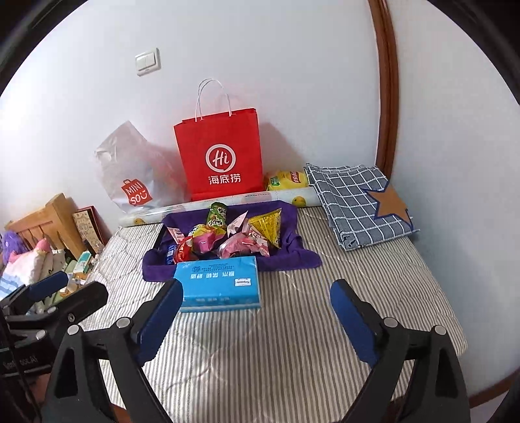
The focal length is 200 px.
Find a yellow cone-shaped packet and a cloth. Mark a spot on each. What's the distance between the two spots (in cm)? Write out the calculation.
Yellow cone-shaped packet: pixel (266, 224), depth ≈ 42.4 cm
Cloth: pixel (291, 256), depth ≈ 38.9 cm
Offset in the image plane ≈ 8.0 cm
Depth offset = 42.4 − 38.9 = 3.5 cm
Distance = √(offset in the image plane² + depth offset²) = √(8.0² + 3.5²) = 8.7 cm
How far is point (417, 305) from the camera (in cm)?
28.2
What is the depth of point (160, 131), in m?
0.571
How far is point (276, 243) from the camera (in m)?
0.432
